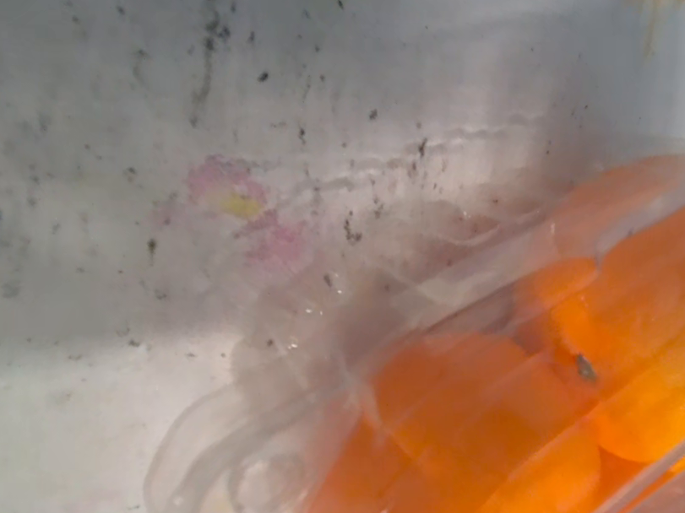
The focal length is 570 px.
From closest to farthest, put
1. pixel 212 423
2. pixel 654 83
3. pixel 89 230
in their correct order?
pixel 89 230 < pixel 212 423 < pixel 654 83

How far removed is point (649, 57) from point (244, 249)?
0.411 ft

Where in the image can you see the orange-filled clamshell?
(546,453)

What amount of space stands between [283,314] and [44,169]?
0.051m

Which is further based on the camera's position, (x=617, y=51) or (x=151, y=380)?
(x=617, y=51)

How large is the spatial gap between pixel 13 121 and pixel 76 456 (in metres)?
0.063

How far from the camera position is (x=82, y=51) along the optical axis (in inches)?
4.39

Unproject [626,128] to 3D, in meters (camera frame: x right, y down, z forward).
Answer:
(0.086, -0.037, 0.165)

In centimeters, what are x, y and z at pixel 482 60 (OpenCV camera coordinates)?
(3.4, -4.3, 13.9)

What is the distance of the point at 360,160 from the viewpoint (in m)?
0.136

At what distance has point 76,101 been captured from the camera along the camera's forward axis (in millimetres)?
113

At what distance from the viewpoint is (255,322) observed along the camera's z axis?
13.8cm

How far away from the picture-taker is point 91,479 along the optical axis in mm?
135

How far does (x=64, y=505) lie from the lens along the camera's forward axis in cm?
13.5

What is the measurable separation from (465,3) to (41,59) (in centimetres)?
8.1

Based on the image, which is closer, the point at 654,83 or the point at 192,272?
the point at 192,272

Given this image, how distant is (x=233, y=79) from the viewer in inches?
4.76

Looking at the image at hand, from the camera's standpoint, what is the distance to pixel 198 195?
0.125m
